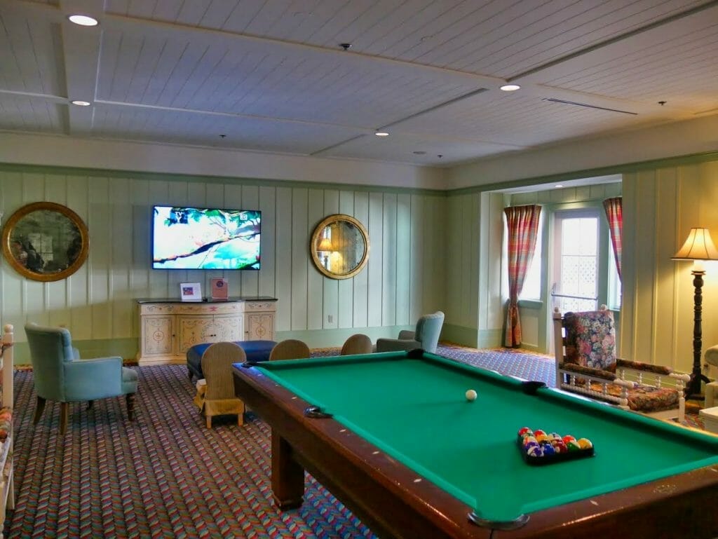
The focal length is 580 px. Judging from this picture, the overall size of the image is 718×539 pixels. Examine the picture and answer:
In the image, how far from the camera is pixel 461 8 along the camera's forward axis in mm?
3188

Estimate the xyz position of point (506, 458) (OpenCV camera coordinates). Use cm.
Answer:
(51, 66, 202)

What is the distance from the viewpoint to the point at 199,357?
575 cm

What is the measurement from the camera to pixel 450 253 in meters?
9.38

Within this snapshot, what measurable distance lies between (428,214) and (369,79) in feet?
16.2

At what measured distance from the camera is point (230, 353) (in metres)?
4.71

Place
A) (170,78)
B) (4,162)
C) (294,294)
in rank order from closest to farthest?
(170,78) → (4,162) → (294,294)

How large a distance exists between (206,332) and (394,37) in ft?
15.8

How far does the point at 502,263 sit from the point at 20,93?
6.56m

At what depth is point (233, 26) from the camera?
11.4 ft

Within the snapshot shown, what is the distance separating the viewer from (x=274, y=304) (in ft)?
25.7

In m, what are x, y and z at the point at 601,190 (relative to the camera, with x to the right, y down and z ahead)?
(3.18, -1.03, 7.61)

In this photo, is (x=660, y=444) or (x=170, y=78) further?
(x=170, y=78)

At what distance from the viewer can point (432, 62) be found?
4082 mm

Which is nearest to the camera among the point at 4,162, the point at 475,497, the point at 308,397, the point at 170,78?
the point at 475,497

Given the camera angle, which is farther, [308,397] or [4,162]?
[4,162]

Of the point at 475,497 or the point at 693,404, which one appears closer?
the point at 475,497

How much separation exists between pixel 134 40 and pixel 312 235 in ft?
16.0

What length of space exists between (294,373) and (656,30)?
2.94 meters

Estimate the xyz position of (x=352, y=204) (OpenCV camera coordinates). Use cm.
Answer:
(-10, -98, 872)

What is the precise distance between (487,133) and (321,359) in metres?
4.01

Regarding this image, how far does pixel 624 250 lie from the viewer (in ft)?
21.0

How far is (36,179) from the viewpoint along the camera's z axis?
23.0ft
